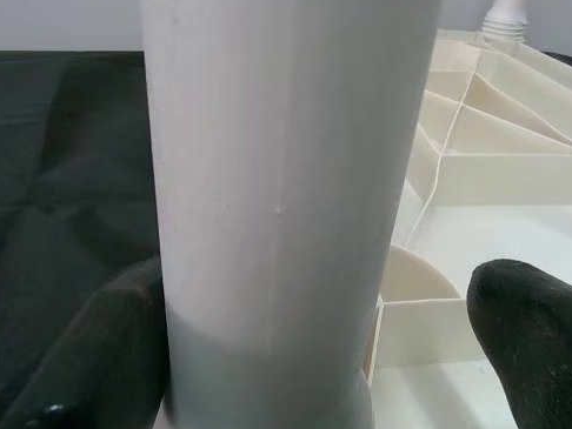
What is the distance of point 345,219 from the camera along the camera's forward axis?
0.062m

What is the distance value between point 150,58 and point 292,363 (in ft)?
0.154

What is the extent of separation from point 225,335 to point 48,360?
0.023m

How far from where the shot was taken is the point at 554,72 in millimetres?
377

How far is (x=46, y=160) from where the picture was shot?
257 millimetres

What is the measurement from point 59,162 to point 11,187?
31mm

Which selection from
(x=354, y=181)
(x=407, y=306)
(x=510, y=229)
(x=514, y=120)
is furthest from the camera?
(x=514, y=120)

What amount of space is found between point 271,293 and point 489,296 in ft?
0.148

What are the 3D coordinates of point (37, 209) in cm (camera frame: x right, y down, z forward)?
(-11.3, -0.2, 22.0)

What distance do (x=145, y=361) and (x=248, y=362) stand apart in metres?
0.016

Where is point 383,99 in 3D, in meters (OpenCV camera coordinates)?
(0.012, -0.014, 0.057)

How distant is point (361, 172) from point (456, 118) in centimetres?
27.7

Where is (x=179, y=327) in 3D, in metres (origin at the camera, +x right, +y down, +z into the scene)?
(-0.016, 0.017, 0.074)

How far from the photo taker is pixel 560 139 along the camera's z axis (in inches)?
12.10

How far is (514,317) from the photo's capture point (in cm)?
8.0

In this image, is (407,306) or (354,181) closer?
(354,181)

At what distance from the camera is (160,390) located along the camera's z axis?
0.267 feet

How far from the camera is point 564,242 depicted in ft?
0.748

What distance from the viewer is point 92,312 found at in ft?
0.232

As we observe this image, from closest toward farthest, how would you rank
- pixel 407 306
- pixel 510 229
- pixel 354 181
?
1. pixel 354 181
2. pixel 407 306
3. pixel 510 229

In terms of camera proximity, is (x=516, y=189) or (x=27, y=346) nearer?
(x=27, y=346)

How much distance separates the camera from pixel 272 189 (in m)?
0.059

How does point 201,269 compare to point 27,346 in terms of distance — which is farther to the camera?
point 27,346
